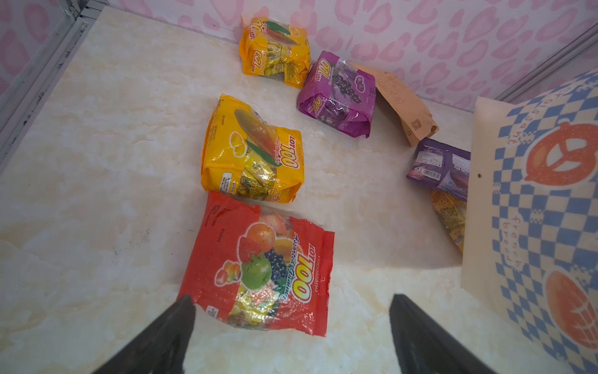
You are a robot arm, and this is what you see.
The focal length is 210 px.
With pixel rows counted downward from the top edge, which has the smaller row number, the small purple packet at x=337, y=95 or the red snack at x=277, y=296?
=> the small purple packet
If the yellow packet at x=252, y=153 were moved to the opposite side of the gripper, would it then be to the right of the gripper from the camera's view?
=> yes
